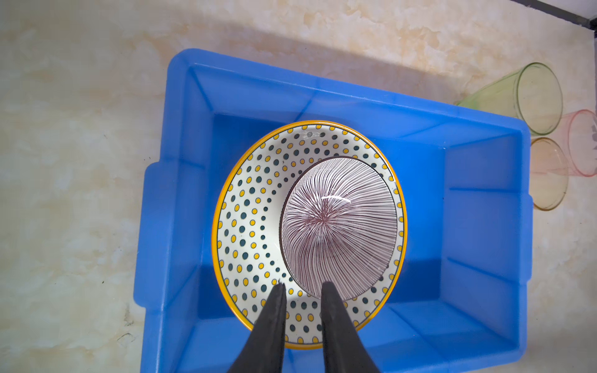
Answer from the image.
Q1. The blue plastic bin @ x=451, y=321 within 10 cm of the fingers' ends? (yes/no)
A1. No.

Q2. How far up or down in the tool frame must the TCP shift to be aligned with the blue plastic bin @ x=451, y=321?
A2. 18.1 cm down.

